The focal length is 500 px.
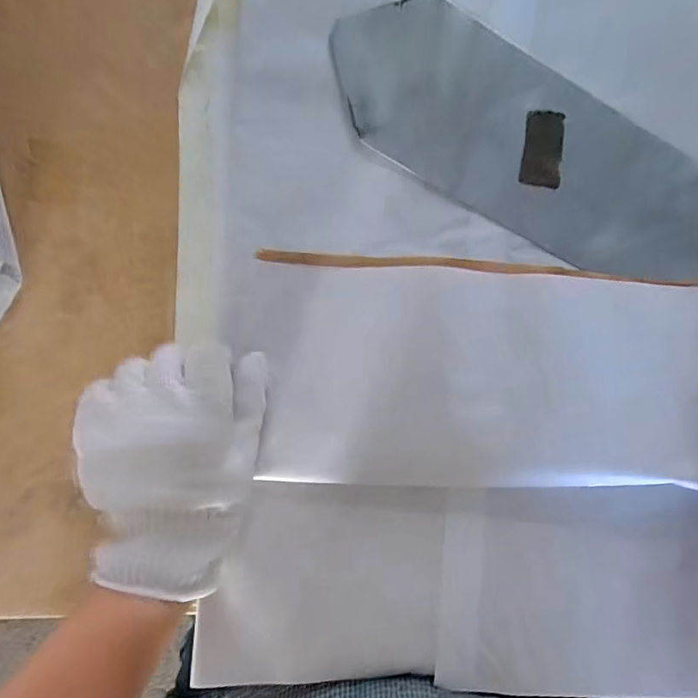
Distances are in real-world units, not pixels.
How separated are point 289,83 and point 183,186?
0.09m

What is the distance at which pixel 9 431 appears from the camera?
317 millimetres

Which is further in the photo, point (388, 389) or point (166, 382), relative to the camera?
point (388, 389)

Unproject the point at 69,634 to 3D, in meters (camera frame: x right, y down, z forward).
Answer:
(-0.143, 0.147, 0.260)

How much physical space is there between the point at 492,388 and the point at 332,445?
105mm

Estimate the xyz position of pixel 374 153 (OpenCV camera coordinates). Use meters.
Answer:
(0.017, -0.122, 0.322)

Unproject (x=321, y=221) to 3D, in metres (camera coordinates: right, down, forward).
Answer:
(-0.017, -0.080, 0.326)

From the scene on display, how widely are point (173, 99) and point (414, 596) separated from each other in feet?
1.14

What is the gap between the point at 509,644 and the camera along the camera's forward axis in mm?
311

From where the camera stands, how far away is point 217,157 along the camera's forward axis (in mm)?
323

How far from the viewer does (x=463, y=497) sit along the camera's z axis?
31.2 centimetres

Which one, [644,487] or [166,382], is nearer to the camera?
[166,382]

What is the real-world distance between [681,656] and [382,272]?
0.33 meters

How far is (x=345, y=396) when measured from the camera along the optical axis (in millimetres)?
310

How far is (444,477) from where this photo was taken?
31.2 centimetres

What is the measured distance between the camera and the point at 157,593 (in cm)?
26.0

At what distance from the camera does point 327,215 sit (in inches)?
12.86

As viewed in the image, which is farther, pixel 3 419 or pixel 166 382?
pixel 3 419

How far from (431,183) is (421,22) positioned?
92 mm

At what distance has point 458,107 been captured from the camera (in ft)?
1.05

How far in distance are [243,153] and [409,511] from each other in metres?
0.24
